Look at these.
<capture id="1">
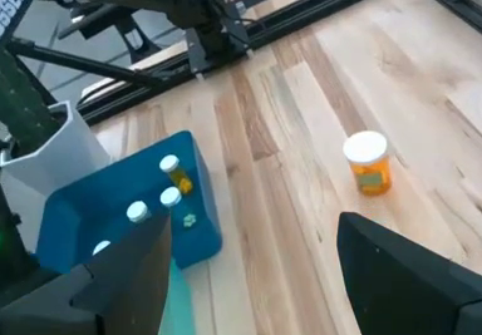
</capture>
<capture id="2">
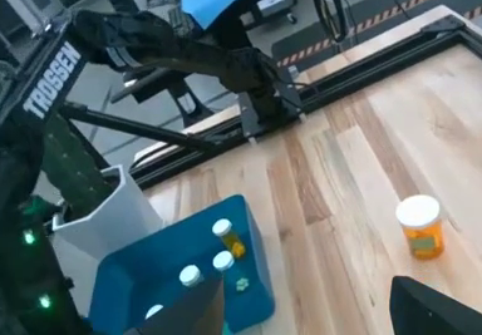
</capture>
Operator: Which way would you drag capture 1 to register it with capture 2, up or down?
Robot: down
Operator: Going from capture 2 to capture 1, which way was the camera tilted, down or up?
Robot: down
